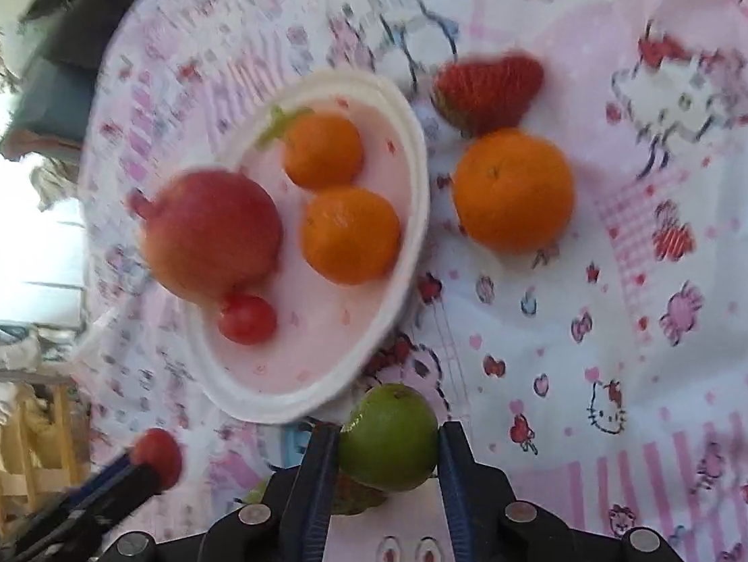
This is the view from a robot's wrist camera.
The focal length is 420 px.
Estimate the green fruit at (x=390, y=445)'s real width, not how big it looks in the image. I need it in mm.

27 mm

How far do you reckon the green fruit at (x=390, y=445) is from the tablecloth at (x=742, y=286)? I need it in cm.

11.5 cm

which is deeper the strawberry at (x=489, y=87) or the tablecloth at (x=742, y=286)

the strawberry

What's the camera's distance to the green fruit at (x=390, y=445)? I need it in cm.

10.6 cm

